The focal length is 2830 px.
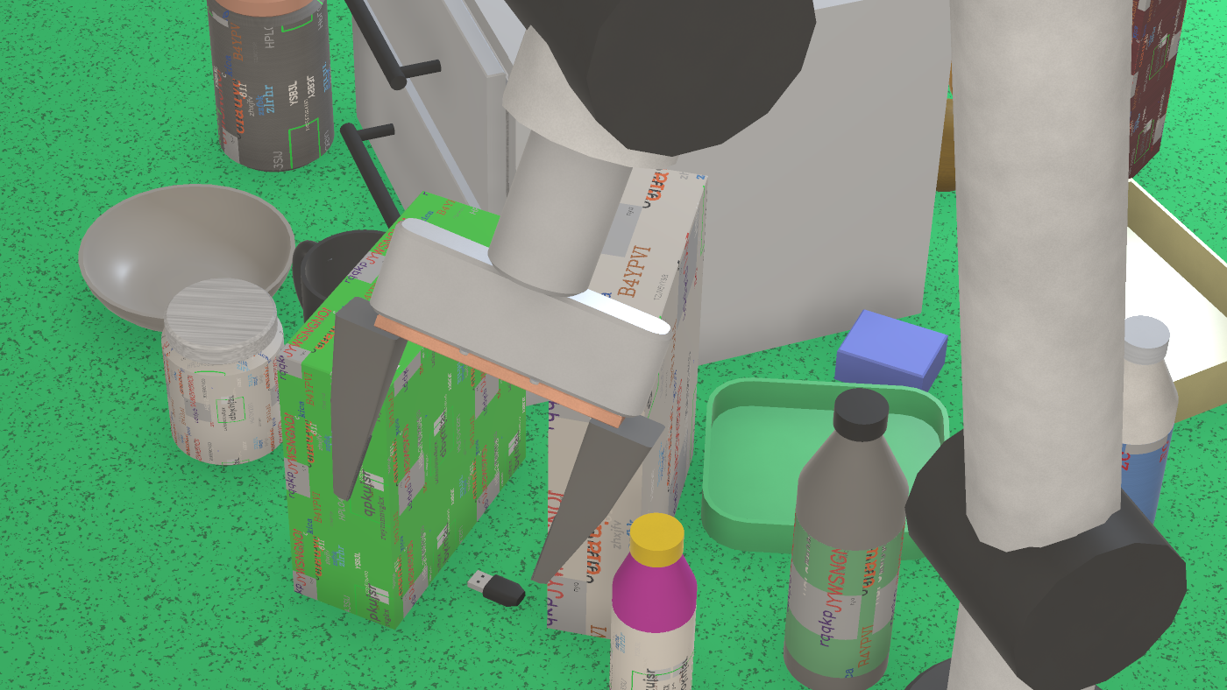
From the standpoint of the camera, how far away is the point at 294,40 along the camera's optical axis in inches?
77.10

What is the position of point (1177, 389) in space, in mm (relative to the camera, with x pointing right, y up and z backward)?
(364, -29, -1827)

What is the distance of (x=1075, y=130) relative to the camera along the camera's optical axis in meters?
1.25

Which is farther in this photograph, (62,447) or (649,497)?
(62,447)

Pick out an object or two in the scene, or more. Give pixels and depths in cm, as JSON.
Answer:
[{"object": "block", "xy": [890, 353], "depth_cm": 185.5}]

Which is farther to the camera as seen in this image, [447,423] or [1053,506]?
[447,423]

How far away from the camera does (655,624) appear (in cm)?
158.1

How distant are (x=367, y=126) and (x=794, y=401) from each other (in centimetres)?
40.0

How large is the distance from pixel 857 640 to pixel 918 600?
10.1cm

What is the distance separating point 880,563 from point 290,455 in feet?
1.13

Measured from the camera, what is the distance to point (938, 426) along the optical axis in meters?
1.83

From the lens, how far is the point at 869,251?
1873 mm

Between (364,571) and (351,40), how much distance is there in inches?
24.01

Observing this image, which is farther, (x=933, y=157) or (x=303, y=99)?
(x=303, y=99)

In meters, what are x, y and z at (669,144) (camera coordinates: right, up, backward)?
(0.023, 0.084, -1.185)

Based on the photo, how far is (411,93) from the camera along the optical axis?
1.90 m

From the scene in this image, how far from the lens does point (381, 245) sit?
166.7cm

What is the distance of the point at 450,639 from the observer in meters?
1.69
